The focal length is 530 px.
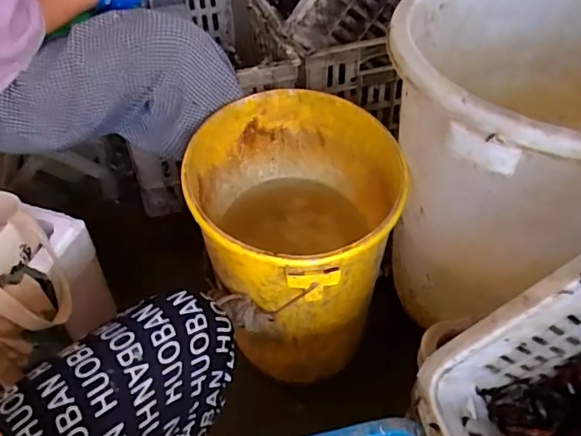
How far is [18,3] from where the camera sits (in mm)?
782

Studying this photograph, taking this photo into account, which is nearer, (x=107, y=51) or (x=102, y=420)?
(x=102, y=420)

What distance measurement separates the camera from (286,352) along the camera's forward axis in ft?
2.492

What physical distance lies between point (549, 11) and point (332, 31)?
34.3cm

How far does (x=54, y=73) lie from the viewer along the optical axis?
0.791 m

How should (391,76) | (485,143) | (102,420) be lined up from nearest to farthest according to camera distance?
(102,420), (485,143), (391,76)

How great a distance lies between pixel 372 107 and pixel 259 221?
1.148ft

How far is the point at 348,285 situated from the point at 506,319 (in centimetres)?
24.8

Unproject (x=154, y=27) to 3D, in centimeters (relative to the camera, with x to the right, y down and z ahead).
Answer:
(-18.0, -25.4, 70.2)

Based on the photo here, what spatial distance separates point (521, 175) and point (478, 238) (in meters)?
0.158

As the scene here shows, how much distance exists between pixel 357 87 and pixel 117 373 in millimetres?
723

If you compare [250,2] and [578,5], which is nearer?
[578,5]

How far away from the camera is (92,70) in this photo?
2.511 ft

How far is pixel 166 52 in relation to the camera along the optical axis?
73.4 centimetres

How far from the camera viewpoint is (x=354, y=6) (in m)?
0.890

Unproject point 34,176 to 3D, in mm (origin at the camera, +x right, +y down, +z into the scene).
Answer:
(-593, -97, 1228)

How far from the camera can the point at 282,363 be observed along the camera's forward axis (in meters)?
0.776

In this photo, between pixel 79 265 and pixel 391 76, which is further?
pixel 391 76

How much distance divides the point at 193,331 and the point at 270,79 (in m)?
0.535

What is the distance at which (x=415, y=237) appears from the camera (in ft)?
2.480

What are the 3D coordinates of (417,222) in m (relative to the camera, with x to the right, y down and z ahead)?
(0.177, 0.006, 0.737)

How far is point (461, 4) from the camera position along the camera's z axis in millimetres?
720

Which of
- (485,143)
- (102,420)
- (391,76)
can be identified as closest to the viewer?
(102,420)
